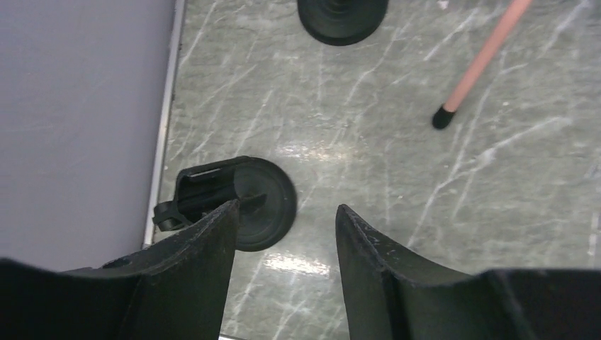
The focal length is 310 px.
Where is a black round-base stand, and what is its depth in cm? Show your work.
Pixel: (341, 21)
Edges: (302, 23), (380, 23)
Span in the image = 380 − 302 = 78 px
Physical span ≈ 9.4 cm
Distance = focal length × physical span ÷ span in the image = 310 × 9.4 ÷ 78 = 37.4 cm
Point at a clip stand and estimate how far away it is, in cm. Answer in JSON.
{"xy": [244, 178], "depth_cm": 37.0}
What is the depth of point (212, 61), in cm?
40.1
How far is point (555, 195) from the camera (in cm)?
33.0
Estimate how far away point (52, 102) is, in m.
0.284
